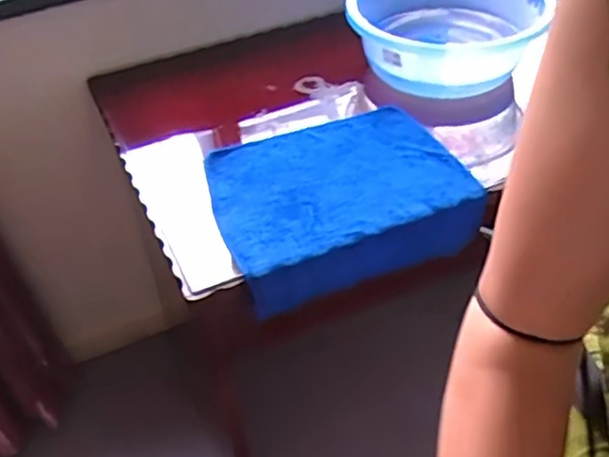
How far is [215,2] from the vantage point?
1194 millimetres

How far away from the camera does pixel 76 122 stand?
1.375 metres

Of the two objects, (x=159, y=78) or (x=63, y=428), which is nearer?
(x=159, y=78)

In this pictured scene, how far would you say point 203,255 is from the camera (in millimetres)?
1732

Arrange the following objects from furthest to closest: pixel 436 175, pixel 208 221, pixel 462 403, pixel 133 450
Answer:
pixel 208 221
pixel 133 450
pixel 436 175
pixel 462 403

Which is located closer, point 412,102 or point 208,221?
point 412,102

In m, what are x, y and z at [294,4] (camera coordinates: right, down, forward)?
(-0.023, -0.444, 1.298)

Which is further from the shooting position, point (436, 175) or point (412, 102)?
point (412, 102)

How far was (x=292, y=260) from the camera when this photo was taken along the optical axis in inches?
31.83

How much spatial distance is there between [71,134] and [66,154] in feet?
0.205

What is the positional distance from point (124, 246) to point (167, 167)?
11.40 inches

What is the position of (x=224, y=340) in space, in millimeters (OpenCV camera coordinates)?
(-203, 286, 1578)

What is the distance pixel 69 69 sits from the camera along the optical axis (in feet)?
3.979

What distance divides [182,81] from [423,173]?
53.1 centimetres

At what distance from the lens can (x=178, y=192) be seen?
63.58 inches

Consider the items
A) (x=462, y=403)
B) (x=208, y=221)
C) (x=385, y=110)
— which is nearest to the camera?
(x=462, y=403)

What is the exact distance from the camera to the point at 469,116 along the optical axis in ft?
3.673

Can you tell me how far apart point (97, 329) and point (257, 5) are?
38.69 inches

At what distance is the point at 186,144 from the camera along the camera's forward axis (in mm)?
1507

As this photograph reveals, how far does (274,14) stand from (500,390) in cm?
106.5

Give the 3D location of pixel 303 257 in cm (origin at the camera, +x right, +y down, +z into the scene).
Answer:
(-0.2, 3.8, 81.4)

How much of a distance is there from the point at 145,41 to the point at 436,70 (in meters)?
0.543

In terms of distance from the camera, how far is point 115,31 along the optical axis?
115.6 cm
